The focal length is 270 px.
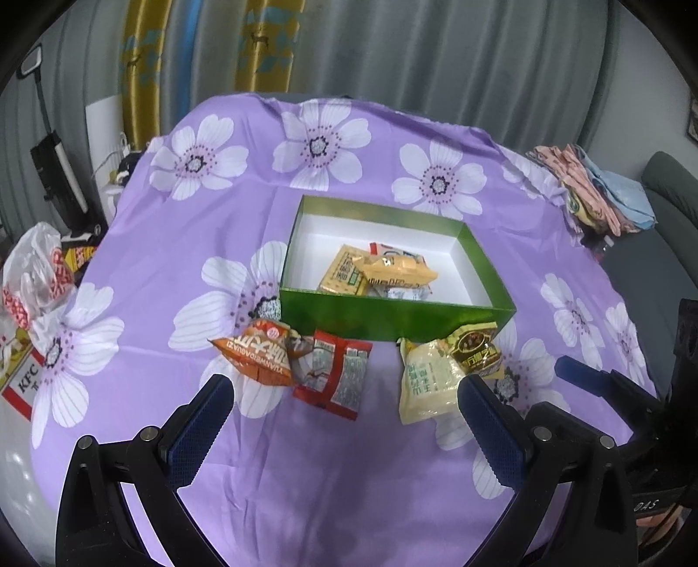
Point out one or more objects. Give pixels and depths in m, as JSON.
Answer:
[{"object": "dark gold packet", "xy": [475, 353], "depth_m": 0.257}, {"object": "purple flowered tablecloth", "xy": [183, 271], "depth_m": 0.315}, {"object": "pale yellow packet", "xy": [425, 384], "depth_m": 0.248}, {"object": "orange packet", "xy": [258, 356], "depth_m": 0.211}, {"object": "green box", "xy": [395, 320], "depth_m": 0.276}, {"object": "red packet", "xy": [333, 377], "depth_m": 0.244}]

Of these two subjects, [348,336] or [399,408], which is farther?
[348,336]

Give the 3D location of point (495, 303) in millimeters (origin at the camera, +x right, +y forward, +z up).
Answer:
(197, 316, -7)

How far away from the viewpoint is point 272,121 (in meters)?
0.486

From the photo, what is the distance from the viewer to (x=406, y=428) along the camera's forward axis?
234 mm

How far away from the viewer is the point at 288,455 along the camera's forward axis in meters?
0.200

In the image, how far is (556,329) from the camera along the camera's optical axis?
370mm

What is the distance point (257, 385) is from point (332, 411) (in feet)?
0.252

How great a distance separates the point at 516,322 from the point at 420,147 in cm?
44.7

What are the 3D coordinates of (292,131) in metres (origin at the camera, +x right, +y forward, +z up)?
(-0.115, 0.484, 0.354)

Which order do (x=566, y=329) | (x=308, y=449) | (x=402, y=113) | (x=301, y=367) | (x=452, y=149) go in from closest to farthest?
1. (x=308, y=449)
2. (x=301, y=367)
3. (x=566, y=329)
4. (x=402, y=113)
5. (x=452, y=149)

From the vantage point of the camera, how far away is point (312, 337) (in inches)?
11.48

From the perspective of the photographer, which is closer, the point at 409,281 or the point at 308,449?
the point at 308,449

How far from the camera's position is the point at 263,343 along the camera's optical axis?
0.706 ft

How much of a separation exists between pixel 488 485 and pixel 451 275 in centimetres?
31.7

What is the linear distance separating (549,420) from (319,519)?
0.183 meters

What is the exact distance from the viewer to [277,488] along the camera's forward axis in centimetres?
17.5

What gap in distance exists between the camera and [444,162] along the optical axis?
0.563 meters
